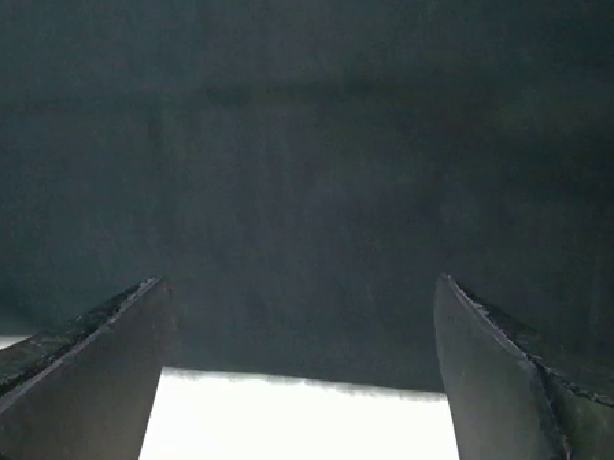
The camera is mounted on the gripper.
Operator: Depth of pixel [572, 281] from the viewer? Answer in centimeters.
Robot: 22.8
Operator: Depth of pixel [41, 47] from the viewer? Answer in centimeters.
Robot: 24.1
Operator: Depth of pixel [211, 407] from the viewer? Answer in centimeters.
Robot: 28.3
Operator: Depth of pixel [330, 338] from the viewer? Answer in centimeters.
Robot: 25.9
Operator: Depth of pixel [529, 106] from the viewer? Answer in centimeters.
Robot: 21.2
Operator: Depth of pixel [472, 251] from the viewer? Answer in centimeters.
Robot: 23.3
